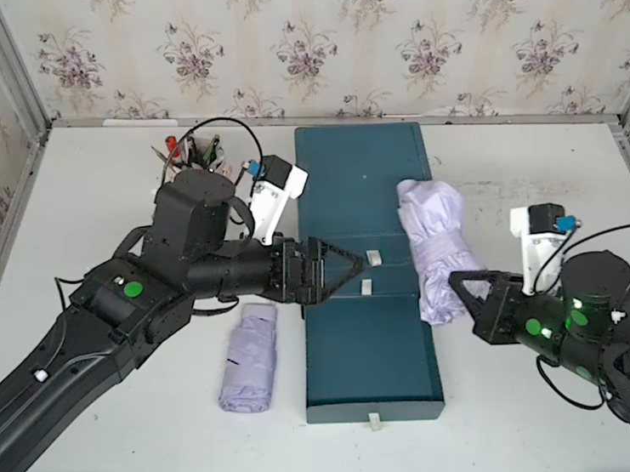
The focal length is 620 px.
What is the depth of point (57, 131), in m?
1.237
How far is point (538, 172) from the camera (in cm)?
116.1
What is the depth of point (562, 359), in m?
0.574
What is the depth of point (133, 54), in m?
1.155
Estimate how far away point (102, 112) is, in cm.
125.4
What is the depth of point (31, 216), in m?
1.099
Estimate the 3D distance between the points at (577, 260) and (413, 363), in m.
0.439
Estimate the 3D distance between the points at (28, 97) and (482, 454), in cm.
99.7
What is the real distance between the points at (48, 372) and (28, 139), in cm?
89.1
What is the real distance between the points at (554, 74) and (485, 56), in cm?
14.8
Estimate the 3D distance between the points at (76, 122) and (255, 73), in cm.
38.3
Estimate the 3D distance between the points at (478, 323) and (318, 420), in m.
0.333
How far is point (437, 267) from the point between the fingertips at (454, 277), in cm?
2.3
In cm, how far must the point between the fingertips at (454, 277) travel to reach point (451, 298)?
2.9
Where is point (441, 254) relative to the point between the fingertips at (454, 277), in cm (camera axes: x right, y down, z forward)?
-1.5, -2.6, 0.0
